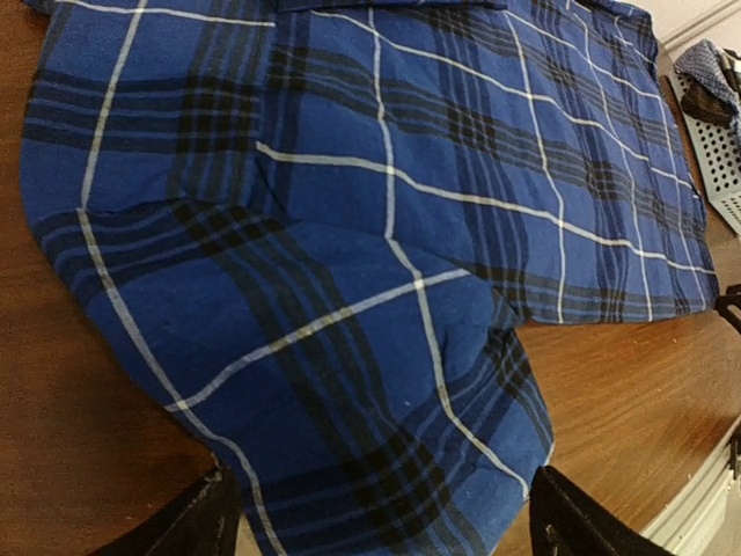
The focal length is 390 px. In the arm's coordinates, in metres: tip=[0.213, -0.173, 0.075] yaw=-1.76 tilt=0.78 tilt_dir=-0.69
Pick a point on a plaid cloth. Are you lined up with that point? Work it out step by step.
Plaid cloth: pixel (309, 207)
Spot straight below the gripper: (348, 471)
Offset right in the picture ≈ -0.011 m
Offset up in the picture ≈ 0.099 m
Picture right, in the arm's axes = (cos(yaw), sin(yaw)) = (cos(-1.76), sin(-1.76)) = (-0.188, -0.982)
Picture up, in the arm's axes = (-sin(yaw), cos(yaw)) = (0.982, -0.188)
Move = offset right × picture right + offset up × picture up = -0.011 × (-0.188, -0.982) + 0.099 × (0.982, -0.188) = (0.099, -0.008) m
New position = tip + move = (0.213, -0.173) + (0.099, -0.008) = (0.312, -0.181) m
Distance to move = √(0.099² + (-0.008)²) = 0.099 m
Lined up (within 0.02 m)? 0.099 ≥ 0.02, so no
